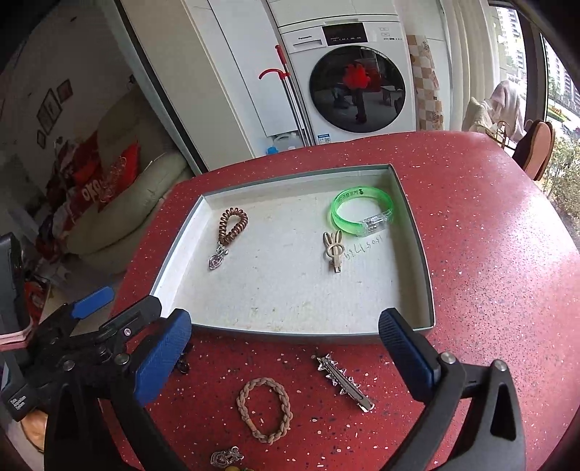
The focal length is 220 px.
| pixel <350, 359> ↔ pixel <306, 163> distance (cm) | 31.9 |
| pixel <206, 257> depth (from camera) (cm) | 29.1 |
| d(pixel <355, 65>, pixel <251, 208>) (cm) | 99.2 |
| straight-line distance pixel <206, 257> to pixel <365, 409> (cm) | 25.8 |
| closest to lens, pixel <350, 359> or pixel <306, 163> | pixel <350, 359> |
| foreground pick, pixel <355, 65> vs pixel <251, 208> | pixel <251, 208> |
| distance camera to pixel <365, 409> (cm) | 12.9 |
